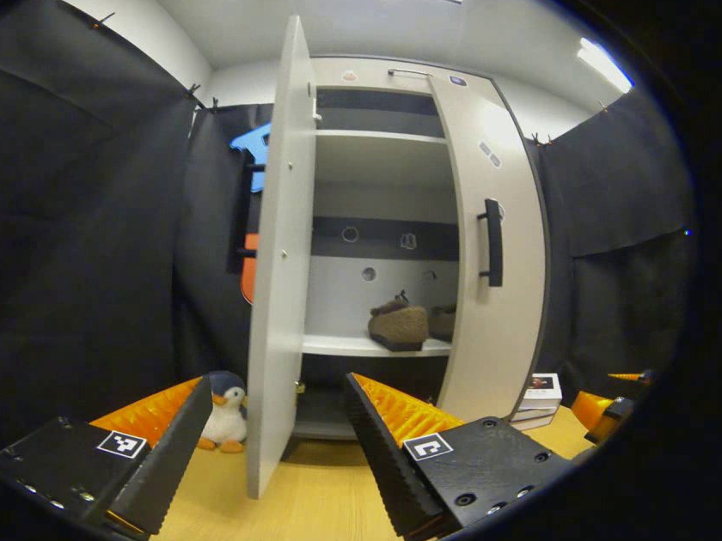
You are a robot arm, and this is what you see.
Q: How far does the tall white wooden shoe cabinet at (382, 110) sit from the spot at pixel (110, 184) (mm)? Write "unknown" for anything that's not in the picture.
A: 853
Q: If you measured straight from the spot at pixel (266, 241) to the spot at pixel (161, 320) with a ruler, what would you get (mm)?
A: 890
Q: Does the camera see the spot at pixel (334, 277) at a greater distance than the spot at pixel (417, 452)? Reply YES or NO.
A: YES
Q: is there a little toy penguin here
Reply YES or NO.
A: YES
